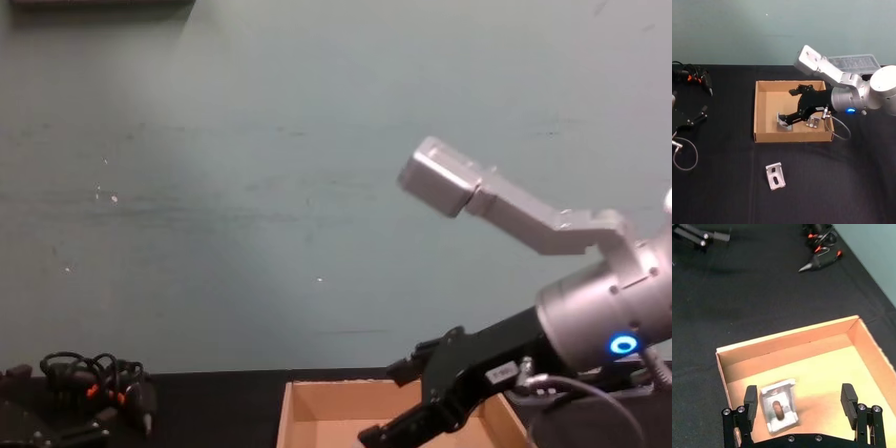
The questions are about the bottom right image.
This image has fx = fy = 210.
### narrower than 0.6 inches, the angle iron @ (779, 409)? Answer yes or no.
No

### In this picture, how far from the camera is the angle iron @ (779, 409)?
Around 22.6 centimetres

